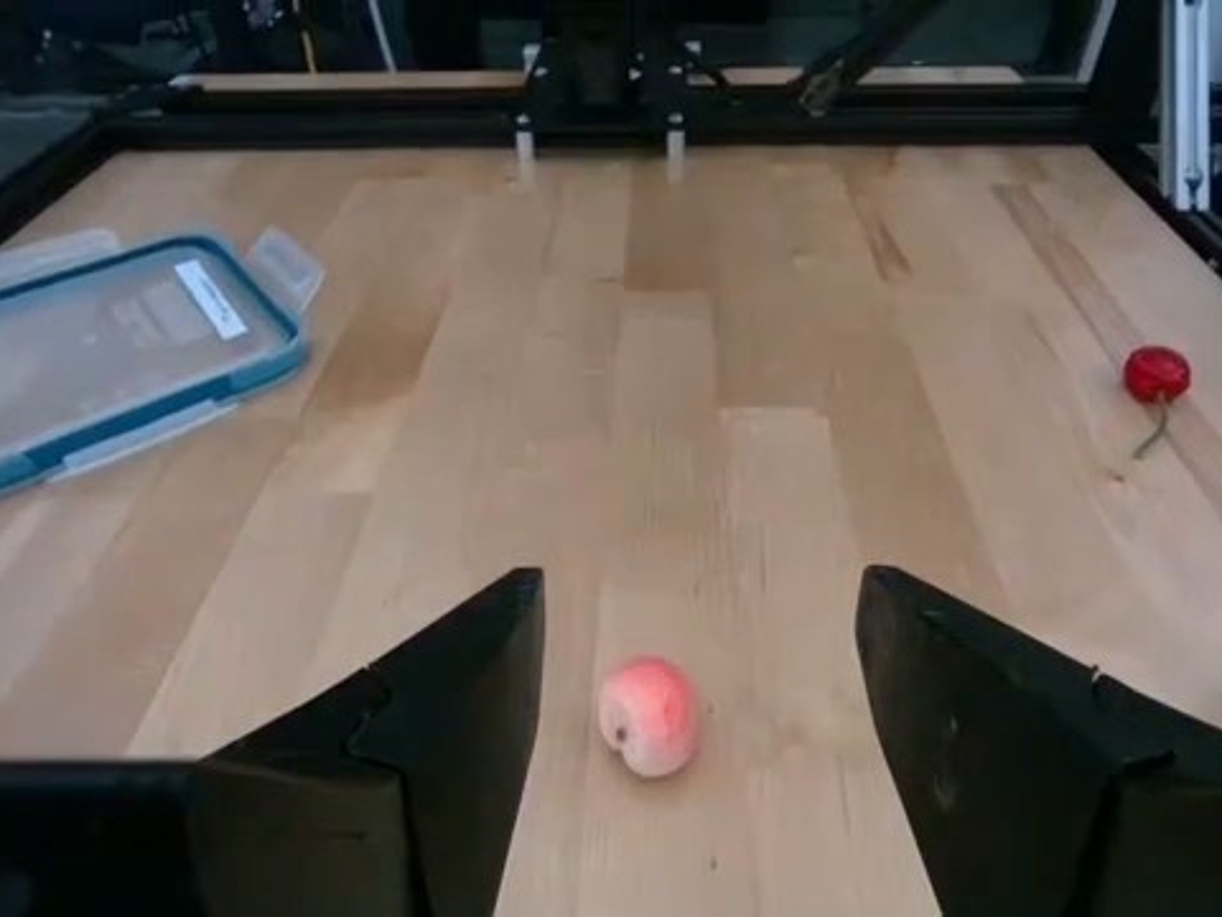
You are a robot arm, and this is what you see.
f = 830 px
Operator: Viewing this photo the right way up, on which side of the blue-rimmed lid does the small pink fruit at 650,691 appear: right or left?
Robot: right
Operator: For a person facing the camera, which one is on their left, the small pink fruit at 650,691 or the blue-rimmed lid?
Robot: the small pink fruit
